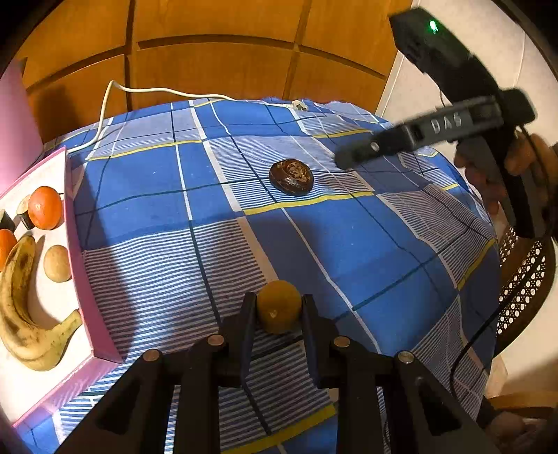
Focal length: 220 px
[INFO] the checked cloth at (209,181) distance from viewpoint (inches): 8
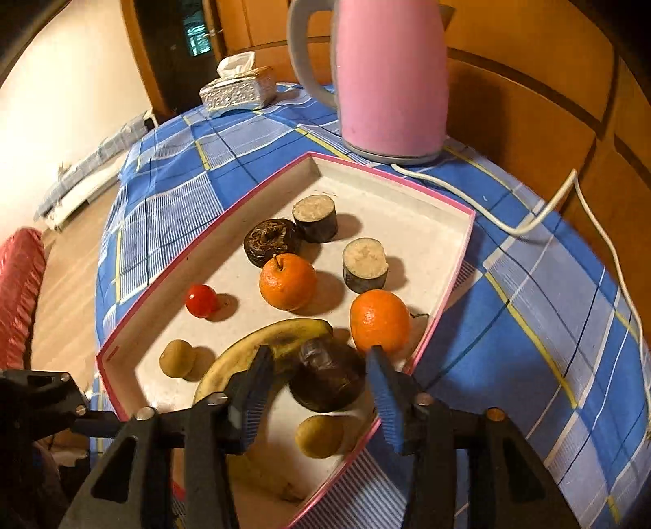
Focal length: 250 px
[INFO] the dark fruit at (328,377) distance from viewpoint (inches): 5
